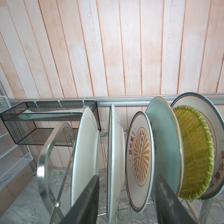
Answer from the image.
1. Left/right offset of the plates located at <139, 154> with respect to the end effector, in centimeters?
right by 3.1 cm
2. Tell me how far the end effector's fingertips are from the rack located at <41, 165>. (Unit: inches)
around 7.0 in
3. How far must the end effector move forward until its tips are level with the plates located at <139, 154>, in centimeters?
around 14.1 cm
